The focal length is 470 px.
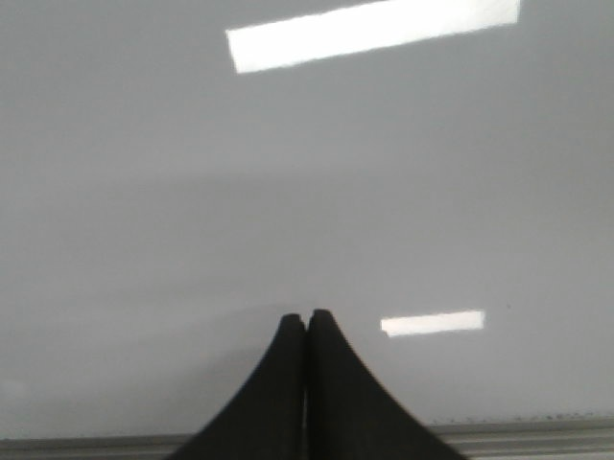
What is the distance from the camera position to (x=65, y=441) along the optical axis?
0.505ft

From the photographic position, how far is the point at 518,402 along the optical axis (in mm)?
140

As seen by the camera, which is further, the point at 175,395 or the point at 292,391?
the point at 175,395

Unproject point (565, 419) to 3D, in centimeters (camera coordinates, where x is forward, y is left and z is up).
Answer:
(13.5, -7.3, -5.7)

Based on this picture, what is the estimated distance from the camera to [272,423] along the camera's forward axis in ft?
0.229

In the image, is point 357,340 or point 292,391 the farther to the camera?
point 357,340

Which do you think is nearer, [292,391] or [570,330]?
[292,391]

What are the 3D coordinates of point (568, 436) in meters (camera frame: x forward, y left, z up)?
(0.133, -0.072, -0.061)

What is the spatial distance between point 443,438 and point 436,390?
1.4cm

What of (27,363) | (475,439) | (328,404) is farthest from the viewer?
(27,363)

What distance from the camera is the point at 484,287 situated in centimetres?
16.8

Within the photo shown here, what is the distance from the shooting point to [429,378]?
0.490 feet

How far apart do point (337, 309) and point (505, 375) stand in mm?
58

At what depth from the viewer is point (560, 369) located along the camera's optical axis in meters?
0.147

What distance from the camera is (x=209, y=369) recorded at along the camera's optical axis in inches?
6.64

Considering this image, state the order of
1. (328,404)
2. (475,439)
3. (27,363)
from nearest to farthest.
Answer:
(328,404) < (475,439) < (27,363)

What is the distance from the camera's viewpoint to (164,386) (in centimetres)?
16.6

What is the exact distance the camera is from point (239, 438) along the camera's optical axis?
0.215ft

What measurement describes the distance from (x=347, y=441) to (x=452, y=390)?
9.2 centimetres

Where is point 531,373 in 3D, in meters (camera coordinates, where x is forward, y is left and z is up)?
(0.147, -0.068, -0.048)

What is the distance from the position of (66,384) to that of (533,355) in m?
0.160

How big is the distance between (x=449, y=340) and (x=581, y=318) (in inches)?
1.76
